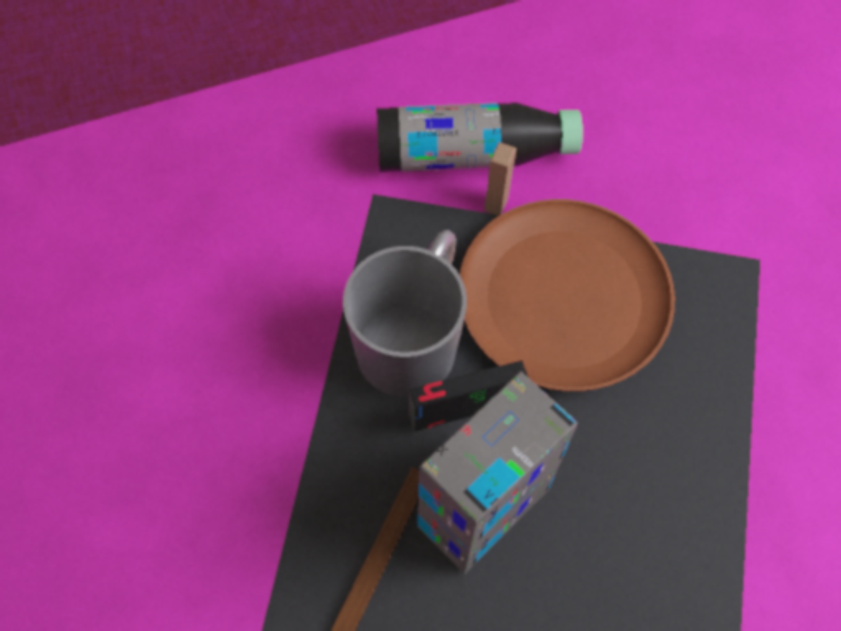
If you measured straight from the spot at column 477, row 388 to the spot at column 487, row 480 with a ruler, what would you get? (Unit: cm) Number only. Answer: 11
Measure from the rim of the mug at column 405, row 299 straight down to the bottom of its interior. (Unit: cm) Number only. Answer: 7
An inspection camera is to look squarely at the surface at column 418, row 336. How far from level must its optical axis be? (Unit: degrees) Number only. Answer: 90
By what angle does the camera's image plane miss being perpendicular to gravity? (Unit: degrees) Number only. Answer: 26
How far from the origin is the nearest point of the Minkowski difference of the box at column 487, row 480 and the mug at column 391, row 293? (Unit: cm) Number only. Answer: 5
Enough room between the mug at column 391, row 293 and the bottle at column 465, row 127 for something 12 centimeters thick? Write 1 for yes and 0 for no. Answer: 0
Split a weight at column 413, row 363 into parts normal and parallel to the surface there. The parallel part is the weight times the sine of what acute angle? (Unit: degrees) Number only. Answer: 87
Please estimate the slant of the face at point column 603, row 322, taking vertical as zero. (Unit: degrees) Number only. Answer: 90
